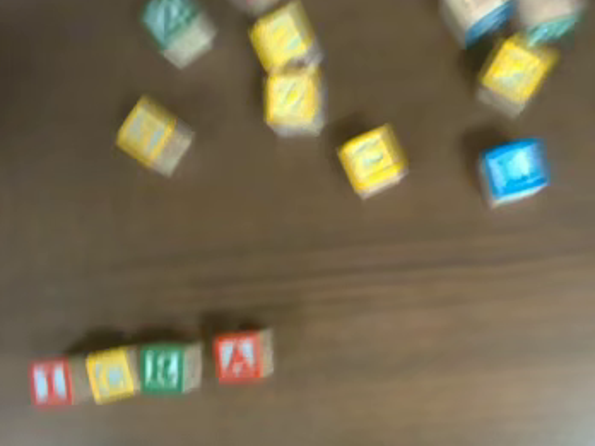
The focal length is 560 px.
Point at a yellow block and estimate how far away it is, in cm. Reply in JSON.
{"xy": [522, 62], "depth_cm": 34.8}
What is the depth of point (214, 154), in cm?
39.8
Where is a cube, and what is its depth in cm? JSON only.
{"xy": [513, 164], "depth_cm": 34.9}
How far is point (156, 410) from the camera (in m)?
0.405
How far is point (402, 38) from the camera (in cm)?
38.5
